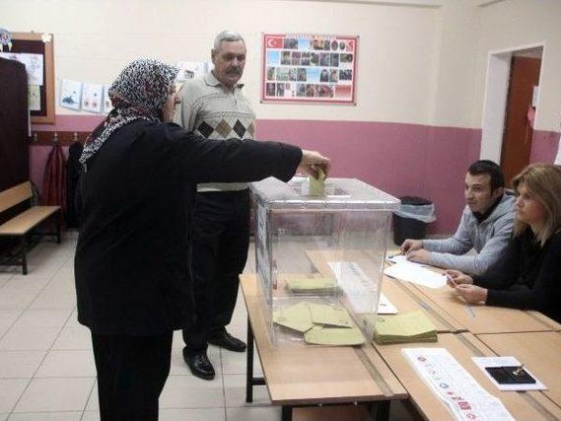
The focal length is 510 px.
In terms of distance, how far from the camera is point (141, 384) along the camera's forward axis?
1.53 metres

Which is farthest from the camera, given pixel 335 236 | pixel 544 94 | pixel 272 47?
pixel 272 47

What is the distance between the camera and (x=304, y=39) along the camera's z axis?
16.5ft

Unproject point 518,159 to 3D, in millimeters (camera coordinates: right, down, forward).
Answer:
(2510, -542, 5474)

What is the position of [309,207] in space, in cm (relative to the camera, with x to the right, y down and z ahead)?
(8, -1, 153)

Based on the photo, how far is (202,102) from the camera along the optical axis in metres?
2.53

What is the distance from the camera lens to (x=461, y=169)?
5.45 metres

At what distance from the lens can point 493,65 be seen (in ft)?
16.5

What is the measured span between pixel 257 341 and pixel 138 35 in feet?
13.2

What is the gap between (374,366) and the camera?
148 centimetres

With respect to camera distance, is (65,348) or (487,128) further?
(487,128)

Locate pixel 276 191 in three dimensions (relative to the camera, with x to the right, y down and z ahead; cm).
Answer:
(-1, -6, 166)

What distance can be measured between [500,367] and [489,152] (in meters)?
4.16

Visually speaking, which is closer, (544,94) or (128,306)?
(128,306)

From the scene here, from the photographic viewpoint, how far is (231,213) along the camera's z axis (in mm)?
2592

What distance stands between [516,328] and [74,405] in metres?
1.92

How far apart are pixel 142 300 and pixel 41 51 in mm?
4176

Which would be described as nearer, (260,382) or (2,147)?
(260,382)

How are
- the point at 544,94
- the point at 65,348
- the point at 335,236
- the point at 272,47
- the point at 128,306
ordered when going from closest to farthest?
the point at 128,306
the point at 335,236
the point at 65,348
the point at 544,94
the point at 272,47

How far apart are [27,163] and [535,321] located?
465cm

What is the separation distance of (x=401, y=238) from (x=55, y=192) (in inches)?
139

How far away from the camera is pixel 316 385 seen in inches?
53.9

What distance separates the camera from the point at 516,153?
17.9ft
